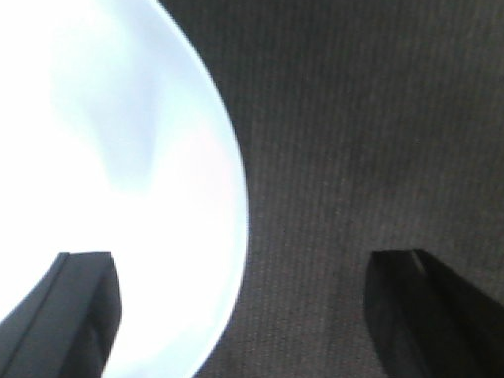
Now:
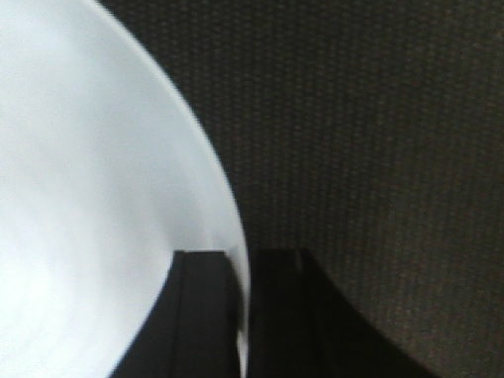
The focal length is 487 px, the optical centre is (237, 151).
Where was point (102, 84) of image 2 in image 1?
[156, 52]
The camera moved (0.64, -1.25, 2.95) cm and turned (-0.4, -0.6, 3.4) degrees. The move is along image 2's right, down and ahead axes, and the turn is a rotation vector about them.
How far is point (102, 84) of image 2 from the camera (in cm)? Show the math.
Same point in image 1: (156, 52)
Lens distortion: small
Corrected for the turn = (156, 52) rotated by (0.4, 0.6, -3.4) degrees = (155, 53)
Parallax in x = 155 − 102 = 53 px
Pixels from centre = 155 − 237 = -82 px
Depth = (focal length × move right − pixels from centre × move ahead) ÷ parallax = (487 × 0.64 − (-82) × 2.95) ÷ 53 = (311.68 − (-241.9)) ÷ 53 = 553.58 ÷ 53 = 10.4 cm
